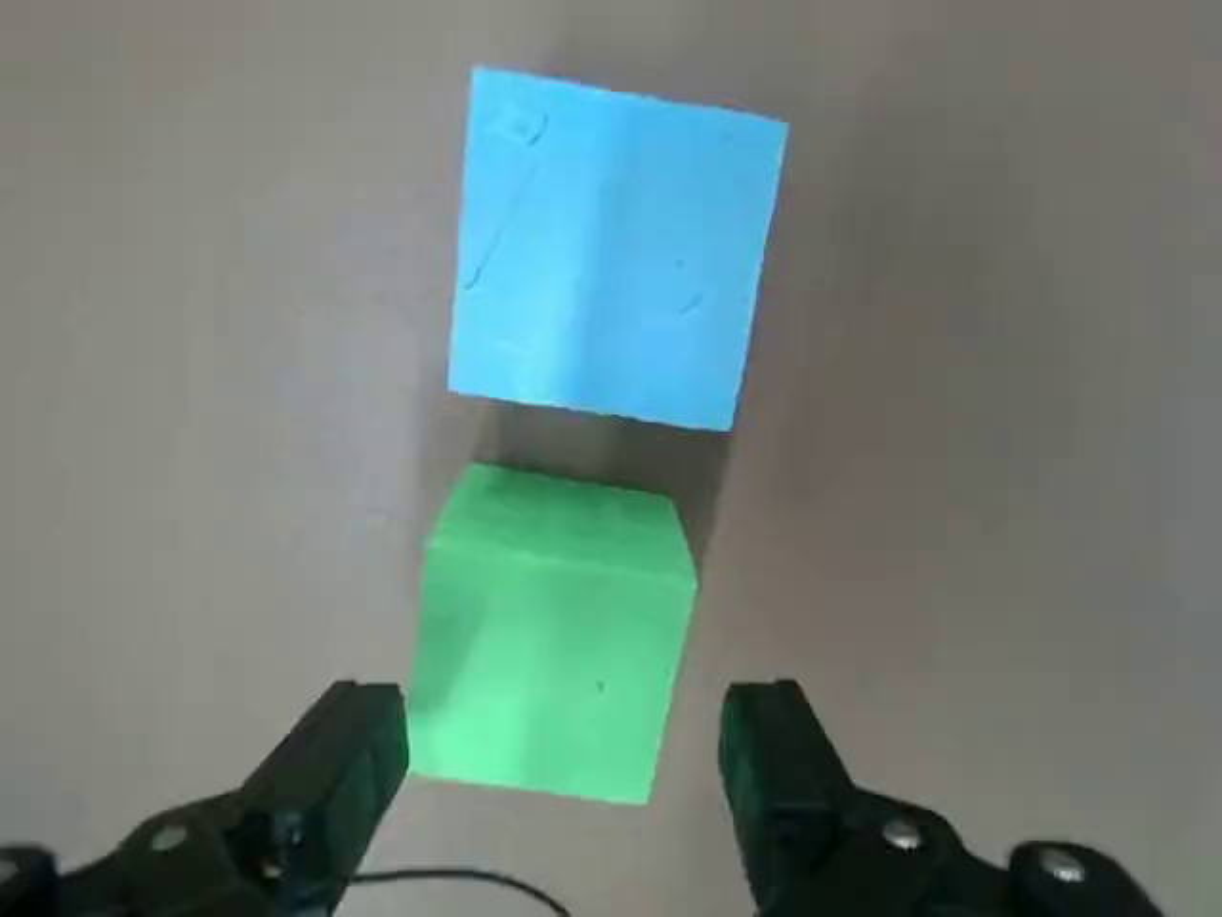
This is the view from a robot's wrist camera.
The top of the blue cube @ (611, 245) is 57 millimetres above the table.
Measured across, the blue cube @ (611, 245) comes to 58 millimetres.
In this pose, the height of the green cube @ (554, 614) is 57 millimetres.
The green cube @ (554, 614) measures 59 millimetres across.
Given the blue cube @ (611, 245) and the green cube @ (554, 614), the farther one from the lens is the green cube.
